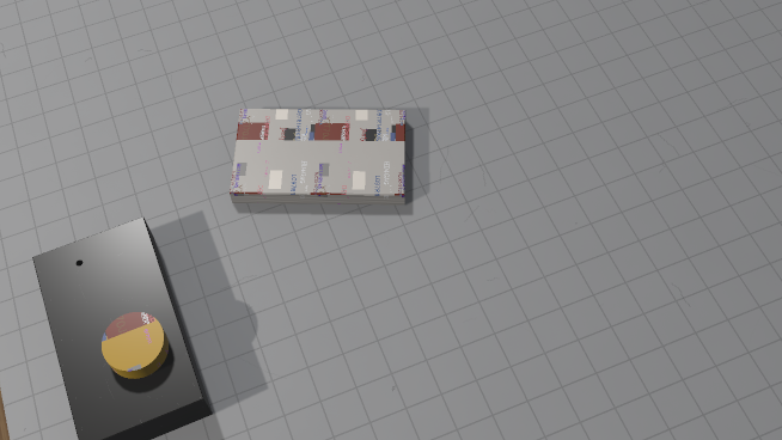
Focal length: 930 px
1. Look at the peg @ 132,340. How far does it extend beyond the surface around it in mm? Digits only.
13
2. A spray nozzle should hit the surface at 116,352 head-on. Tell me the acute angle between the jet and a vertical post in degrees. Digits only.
0
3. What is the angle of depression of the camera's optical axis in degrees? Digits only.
62
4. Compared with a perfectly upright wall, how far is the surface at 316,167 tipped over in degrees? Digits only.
90
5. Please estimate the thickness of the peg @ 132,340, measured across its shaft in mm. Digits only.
35
